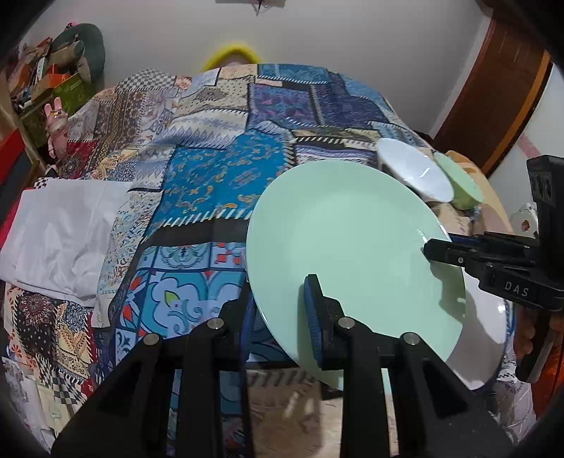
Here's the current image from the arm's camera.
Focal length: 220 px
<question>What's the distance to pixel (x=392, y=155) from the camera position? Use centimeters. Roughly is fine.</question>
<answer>31 centimeters</answer>
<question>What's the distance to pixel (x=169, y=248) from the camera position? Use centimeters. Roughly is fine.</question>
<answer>21 centimeters</answer>
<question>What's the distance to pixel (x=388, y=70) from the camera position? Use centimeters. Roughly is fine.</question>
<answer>125 centimeters</answer>
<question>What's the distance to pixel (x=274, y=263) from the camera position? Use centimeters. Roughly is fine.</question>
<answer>12 centimeters</answer>
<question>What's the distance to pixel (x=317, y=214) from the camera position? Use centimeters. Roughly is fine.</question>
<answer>15 centimeters</answer>
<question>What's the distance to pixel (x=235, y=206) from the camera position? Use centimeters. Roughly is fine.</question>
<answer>23 centimeters</answer>
